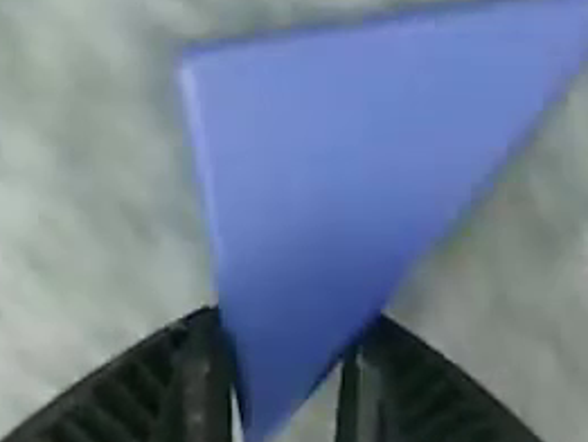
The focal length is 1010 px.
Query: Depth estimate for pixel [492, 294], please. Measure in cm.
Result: 12.5 centimetres, roughly.
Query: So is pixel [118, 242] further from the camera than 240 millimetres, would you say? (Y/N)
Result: N.
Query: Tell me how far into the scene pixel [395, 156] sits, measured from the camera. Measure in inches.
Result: Pixel [395, 156] sits about 4.3 inches away.
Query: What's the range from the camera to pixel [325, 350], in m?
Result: That's 0.121 metres.
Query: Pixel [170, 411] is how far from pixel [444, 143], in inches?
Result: About 1.6 inches apart.
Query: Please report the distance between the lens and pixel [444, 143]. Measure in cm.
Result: Somewhere near 10.9 centimetres.
